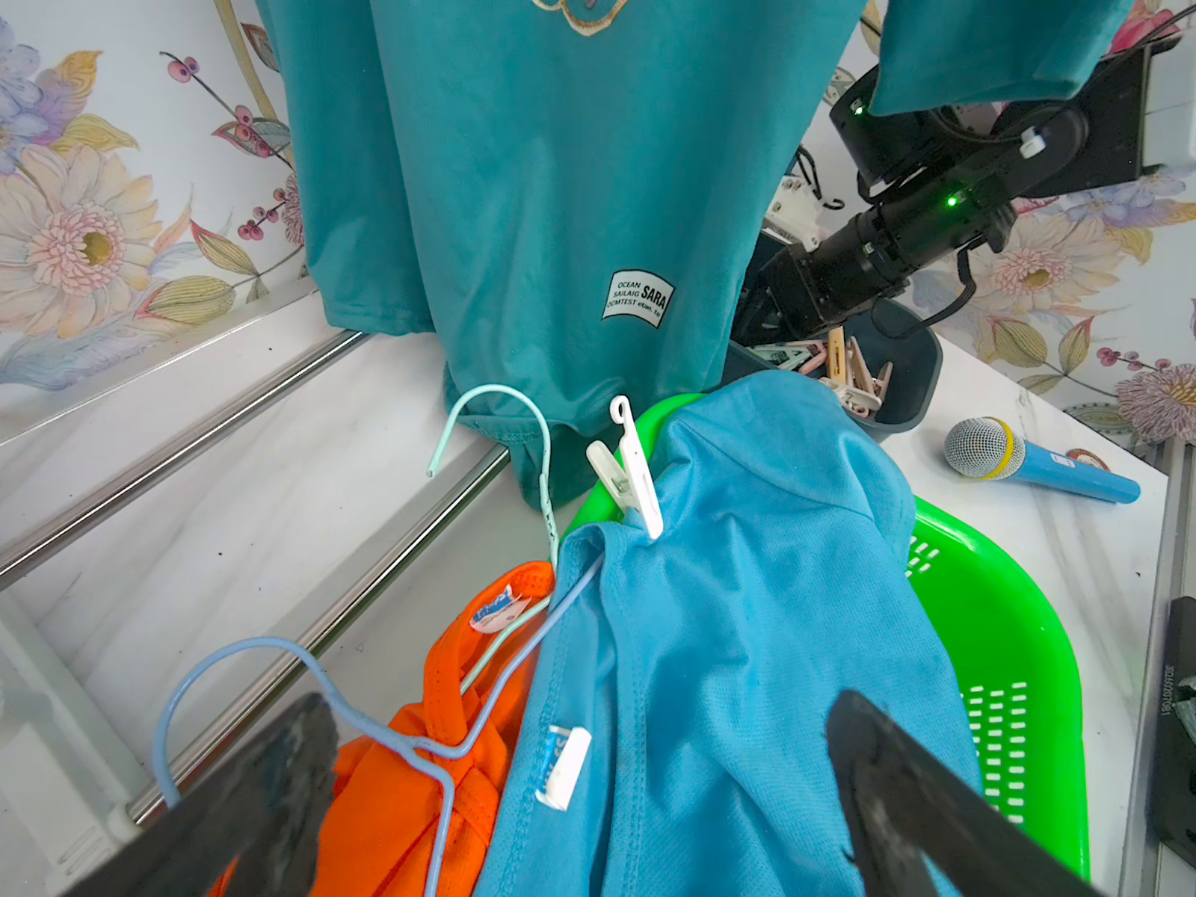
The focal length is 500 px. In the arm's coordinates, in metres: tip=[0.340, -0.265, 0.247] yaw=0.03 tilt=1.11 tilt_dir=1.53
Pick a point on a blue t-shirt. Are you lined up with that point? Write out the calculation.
Blue t-shirt: at (542, 154)
Going straight down, the gripper lands at: (538, 777)
Error right in the image ≈ -0.018 m
Error up in the image ≈ 0.274 m
Image right, in the arm's axes = (cos(yaw), sin(yaw)) = (cos(0.03), sin(0.03)) = (1.000, 0.030)
Image up, in the arm's axes = (-sin(yaw), cos(yaw)) = (-0.030, 1.000)
Move = error right × image right + error up × image up = -0.018 × (1.000, 0.030) + 0.274 × (-0.030, 1.000) = (-0.026, 0.273) m
Target = tip + move = (0.340, -0.265) + (-0.026, 0.273) = (0.314, 0.008) m
Length of the move = √((-0.026)² + 0.273²) = 0.274 m
Lined up (within 0.02 m)? 0.274 ≥ 0.02, so no
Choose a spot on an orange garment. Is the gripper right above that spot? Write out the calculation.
Orange garment: at (377, 830)
Going straight down, the gripper lands at: (538, 777)
Error right in the image ≈ -0.055 m
Error up in the image ≈ -0.014 m
Image right, in the arm's axes = (cos(yaw), sin(yaw)) = (cos(0.03), sin(0.03)) = (1.000, 0.030)
Image up, in the arm's axes = (-sin(yaw), cos(yaw)) = (-0.030, 1.000)
Move = error right × image right + error up × image up = -0.055 × (1.000, 0.030) + (-0.014) × (-0.030, 1.000) = (-0.055, -0.016) m
Target = tip + move = (0.340, -0.265) + (-0.055, -0.016) = (0.285, -0.281) m
Length of the move = √((-0.055)² + (-0.016)²) = 0.057 m
Lined up (within 0.02 m)? 0.057 ≥ 0.02, so no
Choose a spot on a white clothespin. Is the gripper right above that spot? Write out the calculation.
White clothespin: at (626, 481)
Going straight down, the gripper lands at: (538, 777)
Error right in the image ≈ 0.042 m
Error up in the image ≈ 0.132 m
Image right, in the arm's axes = (cos(yaw), sin(yaw)) = (cos(0.03), sin(0.03)) = (1.000, 0.030)
Image up, in the arm's axes = (-sin(yaw), cos(yaw)) = (-0.030, 1.000)
Move = error right × image right + error up × image up = 0.042 × (1.000, 0.030) + 0.132 × (-0.030, 1.000) = (0.038, 0.133) m
Target = tip + move = (0.340, -0.265) + (0.038, 0.133) = (0.378, -0.132) m
Length of the move = √(0.038² + 0.133²) = 0.138 m
Lined up (within 0.02 m)? 0.138 ≥ 0.02, so no
